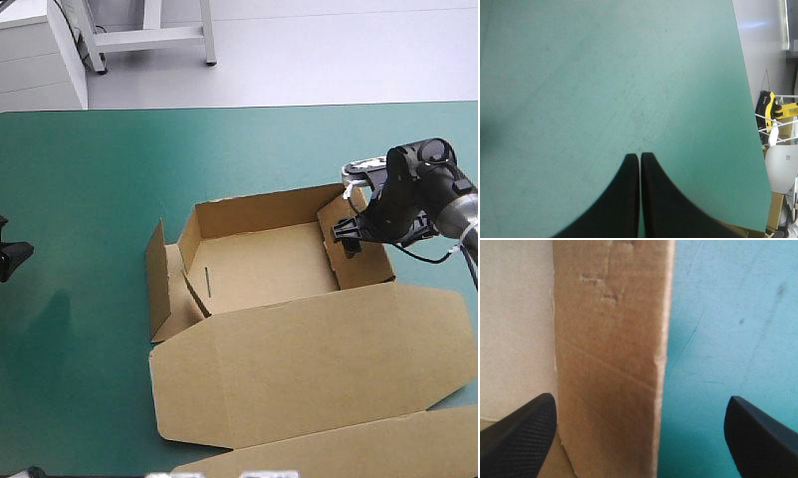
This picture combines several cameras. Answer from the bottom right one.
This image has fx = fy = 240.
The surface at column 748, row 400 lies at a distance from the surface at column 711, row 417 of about 34 millimetres.
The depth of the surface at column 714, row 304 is 193 millimetres.
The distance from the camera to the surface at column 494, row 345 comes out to 192 millimetres.
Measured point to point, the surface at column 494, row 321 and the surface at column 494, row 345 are 19 millimetres apart.
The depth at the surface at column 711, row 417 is 212 millimetres.
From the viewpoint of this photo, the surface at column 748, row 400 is 209 millimetres away.
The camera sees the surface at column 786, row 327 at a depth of 196 millimetres.
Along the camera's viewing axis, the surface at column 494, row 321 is 188 millimetres out.
